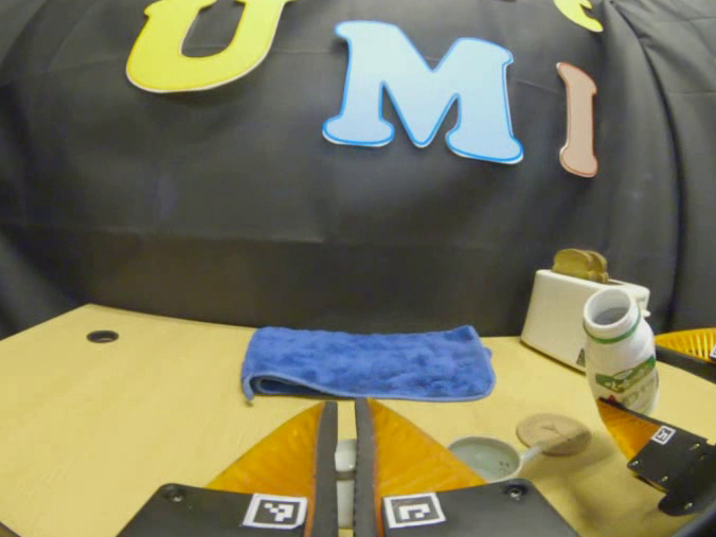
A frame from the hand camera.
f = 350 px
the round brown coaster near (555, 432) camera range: 10.1 in
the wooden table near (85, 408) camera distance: 8.5 in
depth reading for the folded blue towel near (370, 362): 15.3 in
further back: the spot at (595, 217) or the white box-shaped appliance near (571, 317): the spot at (595, 217)
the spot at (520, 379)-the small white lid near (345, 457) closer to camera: the small white lid near (345, 457)
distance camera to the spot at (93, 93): 14.4 in
